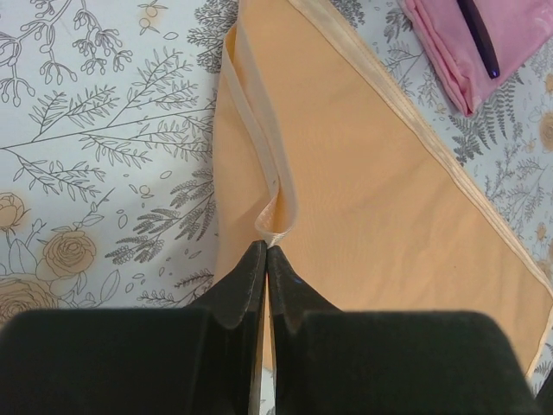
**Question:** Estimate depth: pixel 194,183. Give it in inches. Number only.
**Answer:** 8.9

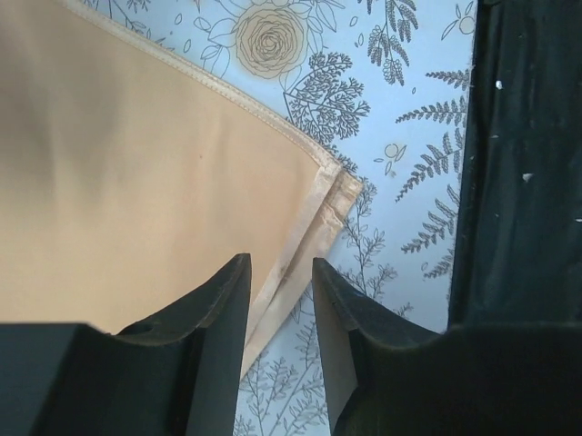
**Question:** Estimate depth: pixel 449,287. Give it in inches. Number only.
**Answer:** 7.9

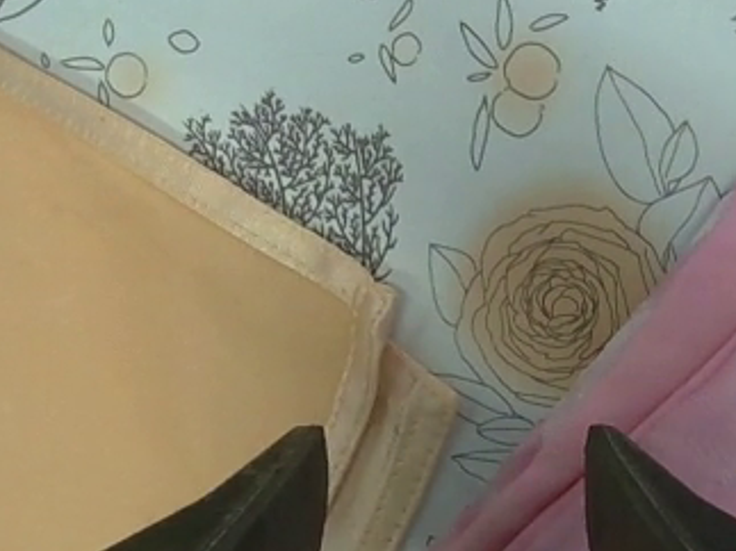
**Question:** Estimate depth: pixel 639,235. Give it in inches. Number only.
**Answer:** 6.4

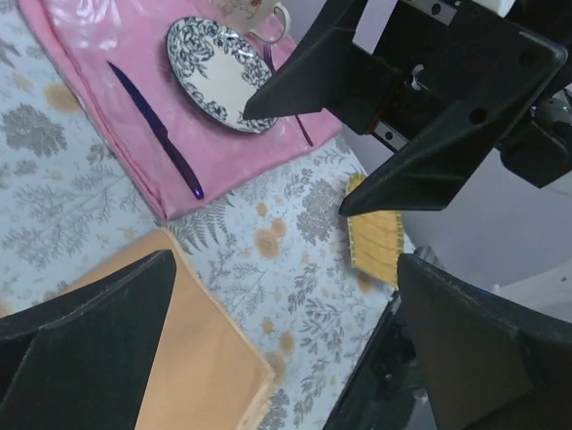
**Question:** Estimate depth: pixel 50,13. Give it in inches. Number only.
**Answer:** 17.5

